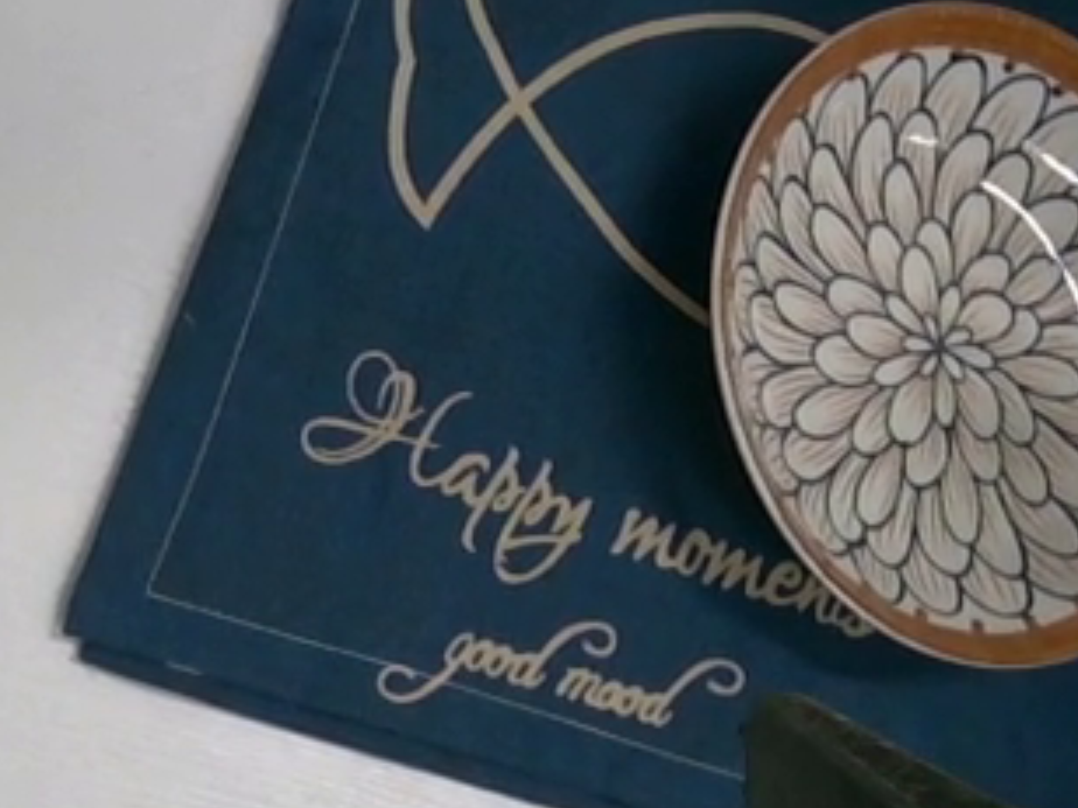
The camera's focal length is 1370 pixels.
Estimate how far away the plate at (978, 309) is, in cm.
42.9
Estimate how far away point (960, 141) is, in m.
0.446
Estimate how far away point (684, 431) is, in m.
0.418
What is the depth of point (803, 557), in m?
0.389
